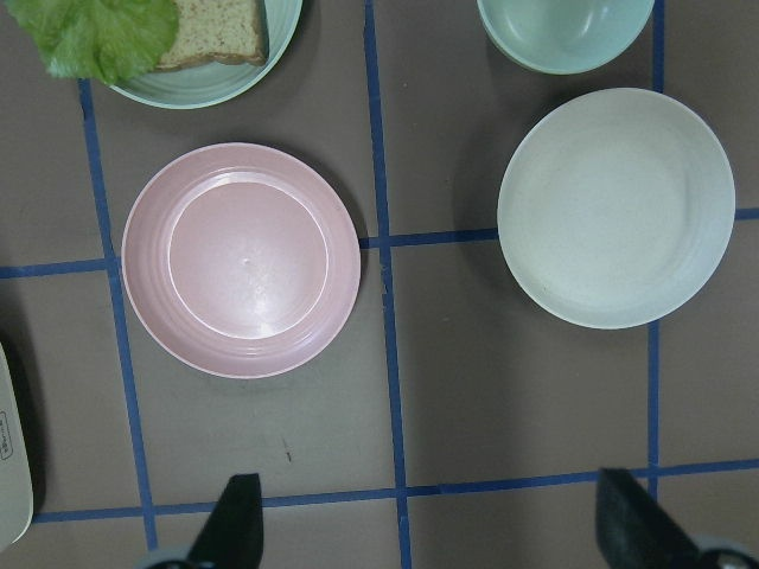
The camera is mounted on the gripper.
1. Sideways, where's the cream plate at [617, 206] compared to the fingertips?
Right 19.1 cm.
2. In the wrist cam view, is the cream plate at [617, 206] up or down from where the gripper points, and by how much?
Up 9.0 cm.
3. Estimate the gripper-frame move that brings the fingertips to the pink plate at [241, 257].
Left 14.1 cm; up 4.5 cm; forward 33.7 cm.
